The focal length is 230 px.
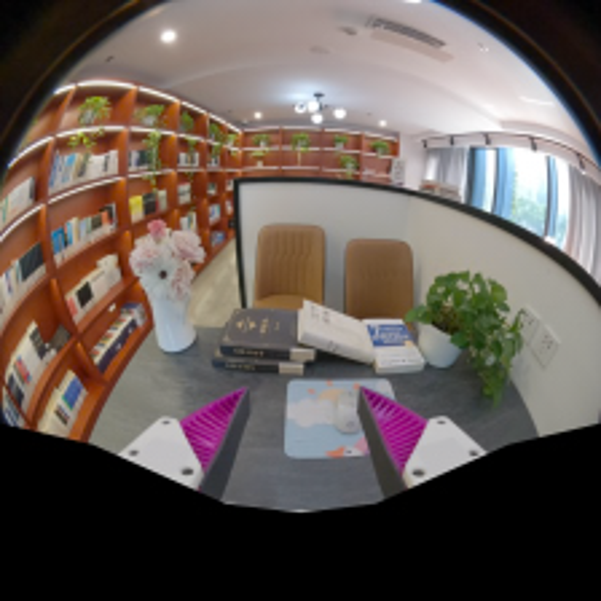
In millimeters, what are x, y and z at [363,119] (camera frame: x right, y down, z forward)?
(1047, -3034, 2954)

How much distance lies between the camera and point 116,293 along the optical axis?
1.324 meters

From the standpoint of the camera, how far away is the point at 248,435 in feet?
1.337

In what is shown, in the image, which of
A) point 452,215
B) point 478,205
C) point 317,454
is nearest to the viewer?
point 317,454

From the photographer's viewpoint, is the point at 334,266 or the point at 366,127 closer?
the point at 334,266

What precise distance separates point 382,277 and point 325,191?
633 millimetres

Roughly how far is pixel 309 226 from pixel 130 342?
1.650 meters

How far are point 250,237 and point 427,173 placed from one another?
159.87 inches

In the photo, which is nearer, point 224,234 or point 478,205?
point 478,205

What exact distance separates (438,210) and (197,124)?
308.8 cm

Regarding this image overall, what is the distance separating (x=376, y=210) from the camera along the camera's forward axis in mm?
1375

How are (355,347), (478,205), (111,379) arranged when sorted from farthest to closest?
(478,205)
(111,379)
(355,347)

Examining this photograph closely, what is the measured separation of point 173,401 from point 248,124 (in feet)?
15.853

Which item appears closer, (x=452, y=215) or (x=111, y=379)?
(x=452, y=215)

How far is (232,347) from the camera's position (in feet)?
1.814

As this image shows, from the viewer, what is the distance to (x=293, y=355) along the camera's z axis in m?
0.558

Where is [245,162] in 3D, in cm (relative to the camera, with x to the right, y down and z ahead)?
(-110.5, -272.1, 398.3)

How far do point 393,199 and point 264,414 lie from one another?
4.655ft

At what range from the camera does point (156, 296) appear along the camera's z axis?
0.476 m

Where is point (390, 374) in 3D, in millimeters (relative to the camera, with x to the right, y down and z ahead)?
(233, 195, 562)

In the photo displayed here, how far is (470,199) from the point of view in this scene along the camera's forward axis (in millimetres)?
2727

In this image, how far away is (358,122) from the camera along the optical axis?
3.199 m

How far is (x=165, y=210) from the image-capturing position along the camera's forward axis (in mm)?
1955
